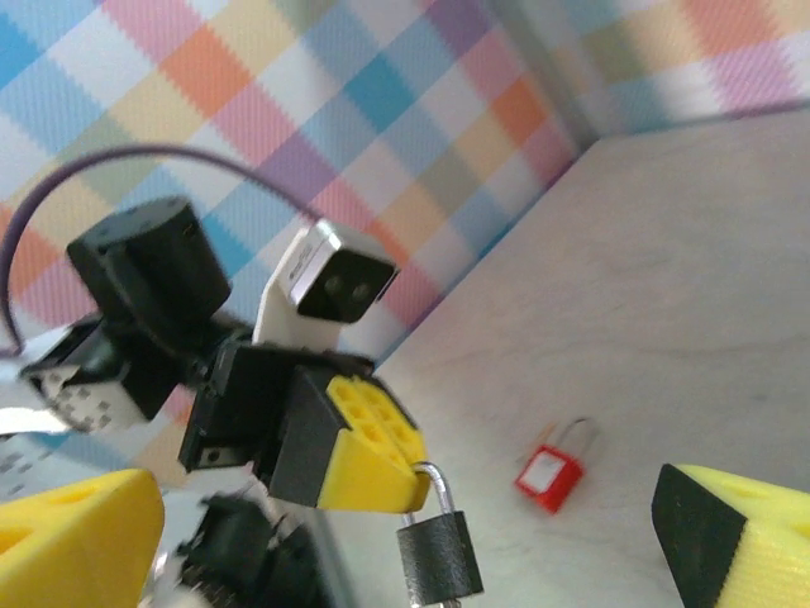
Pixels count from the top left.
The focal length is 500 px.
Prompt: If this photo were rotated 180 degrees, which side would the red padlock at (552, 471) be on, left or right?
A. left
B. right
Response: A

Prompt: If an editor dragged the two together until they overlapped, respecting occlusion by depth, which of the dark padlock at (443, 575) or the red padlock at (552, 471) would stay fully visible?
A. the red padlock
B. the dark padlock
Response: B

